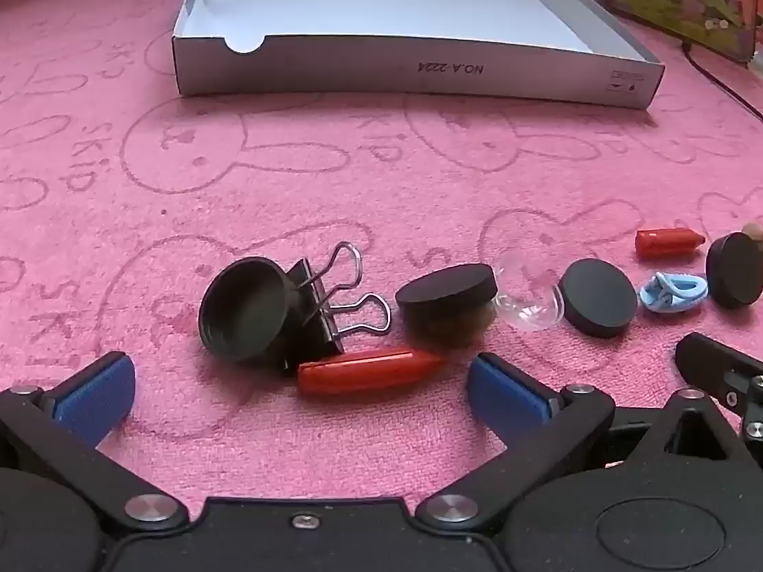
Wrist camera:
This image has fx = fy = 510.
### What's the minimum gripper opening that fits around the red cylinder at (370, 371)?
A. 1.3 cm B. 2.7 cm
A. 1.3 cm

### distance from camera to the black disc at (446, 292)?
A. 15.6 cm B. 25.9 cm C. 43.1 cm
A. 15.6 cm

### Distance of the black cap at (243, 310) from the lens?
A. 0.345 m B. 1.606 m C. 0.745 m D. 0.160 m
D. 0.160 m

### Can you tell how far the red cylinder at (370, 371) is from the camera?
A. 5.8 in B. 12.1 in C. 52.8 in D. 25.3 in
A. 5.8 in

